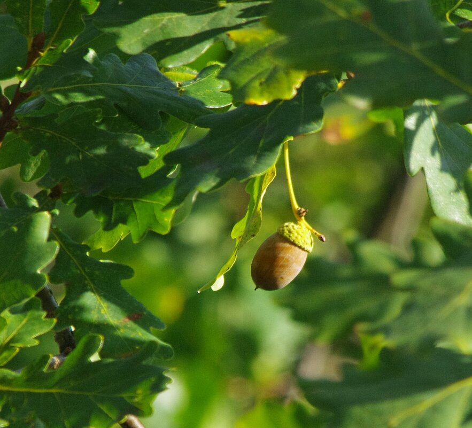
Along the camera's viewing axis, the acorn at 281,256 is 387 mm out.
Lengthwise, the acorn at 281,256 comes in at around 28 mm.
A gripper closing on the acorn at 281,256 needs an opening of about 16 mm.
